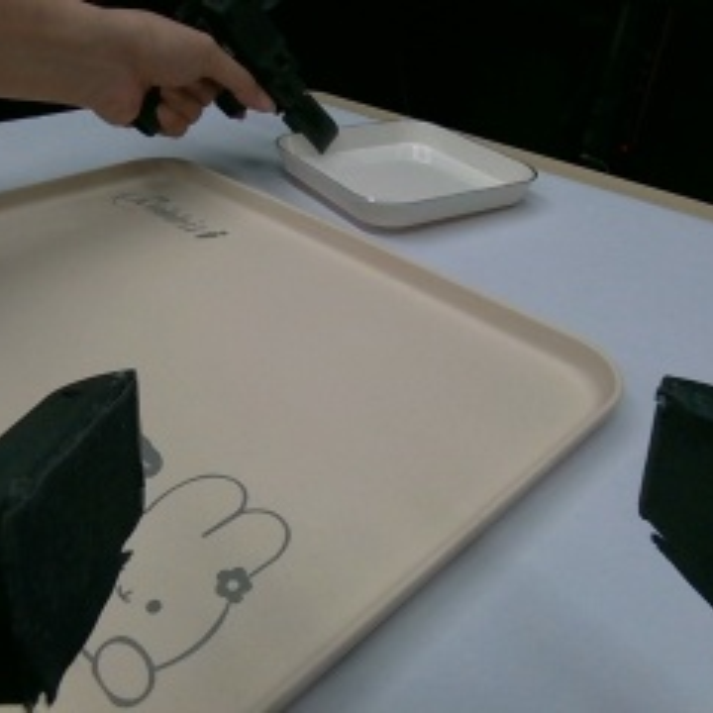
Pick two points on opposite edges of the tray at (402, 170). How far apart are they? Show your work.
Real size ≈ 16.6 cm
Edge pixels: (303, 184), (518, 160)
Size in the image = √((518 − 303)² + (184 − 160)²) = 216 px
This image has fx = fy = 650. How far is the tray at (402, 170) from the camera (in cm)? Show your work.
Depth = focal length × real size ÷ size in the image = 650 × 16.6 ÷ 216 = 50.0 cm
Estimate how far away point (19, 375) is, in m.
0.28
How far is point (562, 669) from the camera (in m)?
0.18
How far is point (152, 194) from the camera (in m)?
0.45
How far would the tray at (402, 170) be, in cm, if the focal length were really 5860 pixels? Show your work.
Depth = focal length × real size ÷ size in the image = 5860 × 16.6 ÷ 216 = 450.4 cm
